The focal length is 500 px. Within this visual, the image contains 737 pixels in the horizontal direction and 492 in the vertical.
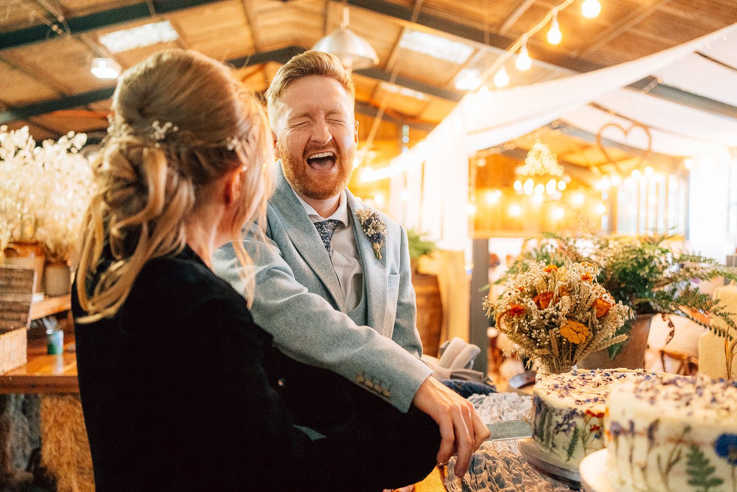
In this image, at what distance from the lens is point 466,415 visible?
902mm

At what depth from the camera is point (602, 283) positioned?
1.64 meters

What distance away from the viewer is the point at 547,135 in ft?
33.3

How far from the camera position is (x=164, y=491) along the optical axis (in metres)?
0.70

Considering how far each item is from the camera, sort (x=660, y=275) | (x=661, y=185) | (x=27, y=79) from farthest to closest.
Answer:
(x=661, y=185) → (x=27, y=79) → (x=660, y=275)

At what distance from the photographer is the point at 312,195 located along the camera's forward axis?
1386mm

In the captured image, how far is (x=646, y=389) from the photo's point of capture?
654mm

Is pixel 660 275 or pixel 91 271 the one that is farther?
pixel 660 275

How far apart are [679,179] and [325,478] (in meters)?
11.3

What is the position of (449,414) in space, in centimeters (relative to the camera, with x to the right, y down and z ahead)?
(14, 30, 88)

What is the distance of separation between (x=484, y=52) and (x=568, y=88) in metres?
2.26

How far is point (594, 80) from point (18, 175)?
4.23m

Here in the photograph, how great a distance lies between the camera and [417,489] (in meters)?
1.11

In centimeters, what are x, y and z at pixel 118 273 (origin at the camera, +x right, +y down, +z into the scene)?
(-34, 4, 68)

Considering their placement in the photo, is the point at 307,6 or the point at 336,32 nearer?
the point at 336,32

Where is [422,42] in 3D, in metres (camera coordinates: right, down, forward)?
(0.74, -2.81, 6.91)

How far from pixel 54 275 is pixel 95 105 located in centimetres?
606

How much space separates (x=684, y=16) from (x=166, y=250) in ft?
14.4

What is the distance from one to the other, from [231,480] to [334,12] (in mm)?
7130

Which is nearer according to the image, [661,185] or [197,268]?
[197,268]

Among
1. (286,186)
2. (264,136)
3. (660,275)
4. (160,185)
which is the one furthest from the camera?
(660,275)

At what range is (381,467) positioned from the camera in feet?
2.80

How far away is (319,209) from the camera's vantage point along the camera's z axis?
56.1 inches
